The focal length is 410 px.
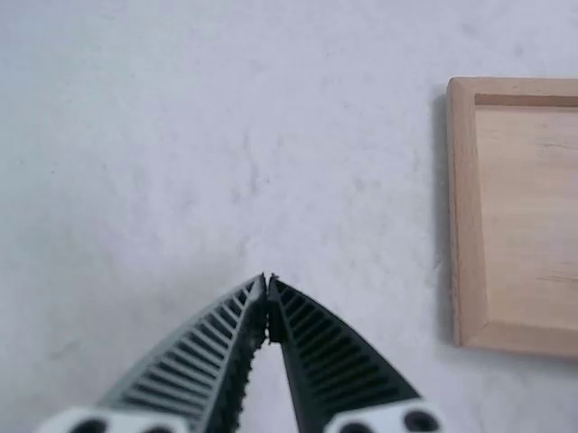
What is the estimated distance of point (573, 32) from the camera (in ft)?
0.691

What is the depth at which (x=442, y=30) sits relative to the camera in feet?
0.699

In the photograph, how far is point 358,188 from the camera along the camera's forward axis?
18.9cm

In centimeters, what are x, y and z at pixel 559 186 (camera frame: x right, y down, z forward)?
(12.3, -1.1, 18.2)

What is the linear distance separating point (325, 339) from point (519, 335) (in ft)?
0.320

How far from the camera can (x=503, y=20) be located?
214 millimetres

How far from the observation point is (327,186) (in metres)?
0.190

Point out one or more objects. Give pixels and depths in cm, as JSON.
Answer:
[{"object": "tray", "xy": [461, 207], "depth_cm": 17.7}]

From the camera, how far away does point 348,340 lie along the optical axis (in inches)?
4.07

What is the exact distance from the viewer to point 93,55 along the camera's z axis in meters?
0.216

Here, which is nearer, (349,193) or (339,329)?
(339,329)

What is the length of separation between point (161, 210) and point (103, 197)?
0.028 m

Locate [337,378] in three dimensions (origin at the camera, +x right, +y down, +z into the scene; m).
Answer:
(0.013, 0.038, 0.093)

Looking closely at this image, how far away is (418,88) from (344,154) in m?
0.051

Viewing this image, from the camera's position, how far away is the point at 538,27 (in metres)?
0.212

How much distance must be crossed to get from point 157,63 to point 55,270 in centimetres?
11.3

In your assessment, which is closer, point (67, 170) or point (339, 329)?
point (339, 329)

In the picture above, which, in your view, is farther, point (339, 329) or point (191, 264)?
point (191, 264)
